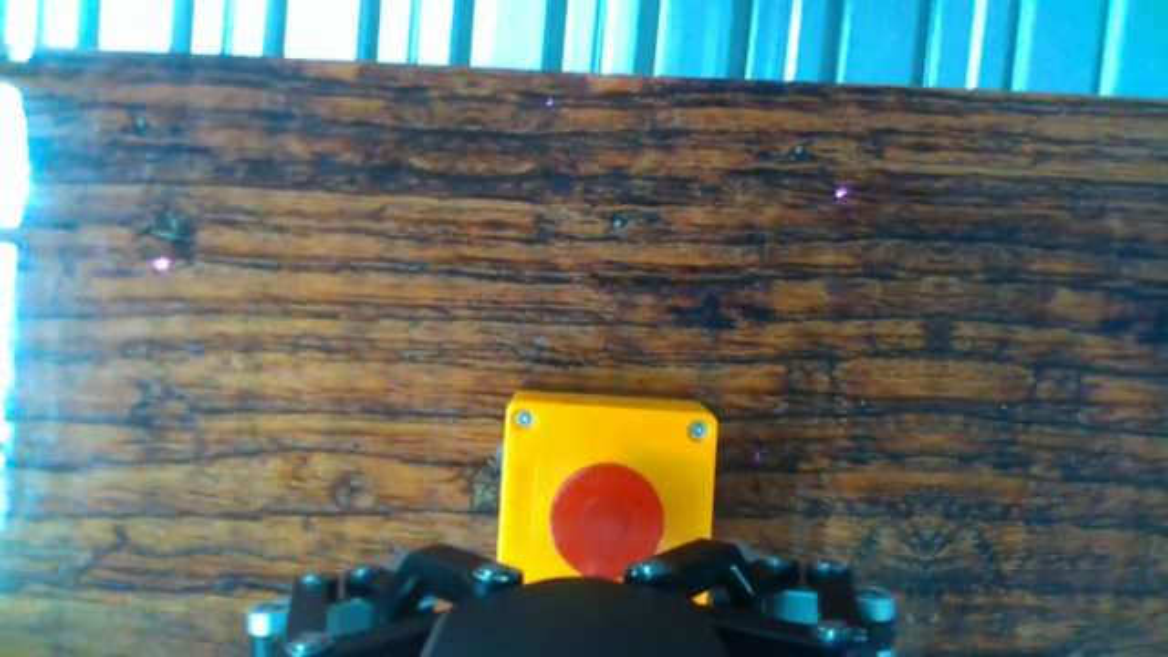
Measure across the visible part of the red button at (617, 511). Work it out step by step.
Real size ≈ 3.9 cm
Edges: (558, 552), (652, 488)
Size in pixels = √((652 − 558)² + (552 − 488)²) = 114 px
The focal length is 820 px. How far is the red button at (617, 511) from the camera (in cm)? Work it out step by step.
Distance from the camera = focal length × real size ÷ size in pixels = 820 × 3.9 ÷ 114 = 28.1 cm
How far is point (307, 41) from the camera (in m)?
0.357
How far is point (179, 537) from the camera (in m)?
0.365
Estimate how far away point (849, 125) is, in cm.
36.0
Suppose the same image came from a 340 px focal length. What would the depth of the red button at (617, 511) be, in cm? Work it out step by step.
Distance from the camera = focal length × real size ÷ size in pixels = 340 × 3.9 ÷ 114 = 11.6 cm
